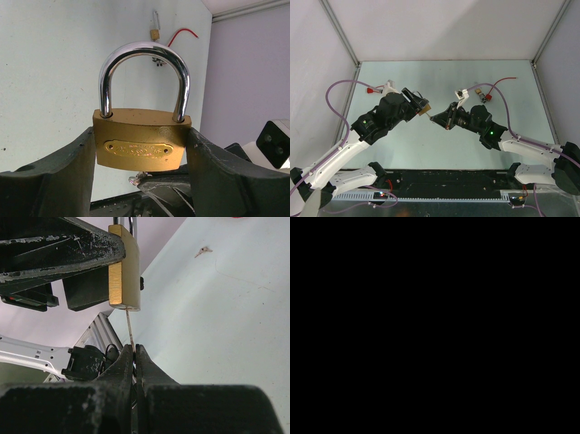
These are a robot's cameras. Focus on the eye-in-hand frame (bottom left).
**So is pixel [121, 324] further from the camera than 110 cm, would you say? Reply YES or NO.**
NO

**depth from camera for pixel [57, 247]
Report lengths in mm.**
117

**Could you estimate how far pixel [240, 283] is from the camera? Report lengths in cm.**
39.6

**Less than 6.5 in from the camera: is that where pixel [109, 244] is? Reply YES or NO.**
YES

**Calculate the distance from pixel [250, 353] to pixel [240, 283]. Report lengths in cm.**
14.9

